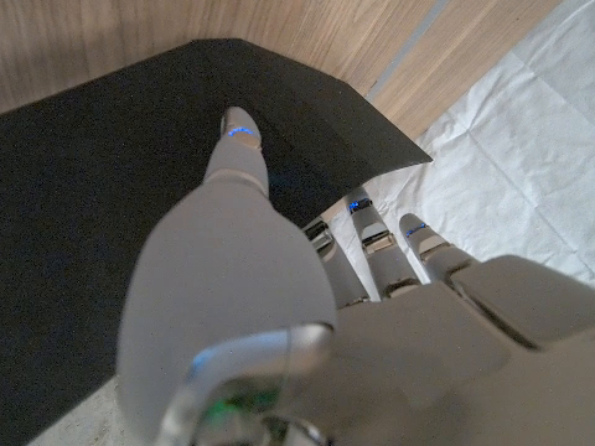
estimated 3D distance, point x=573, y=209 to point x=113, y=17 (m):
0.604
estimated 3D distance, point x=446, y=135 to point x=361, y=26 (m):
0.363
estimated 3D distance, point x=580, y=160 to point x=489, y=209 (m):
0.132
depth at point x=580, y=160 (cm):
41.9
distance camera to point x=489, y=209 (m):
0.510
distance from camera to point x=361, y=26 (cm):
26.2
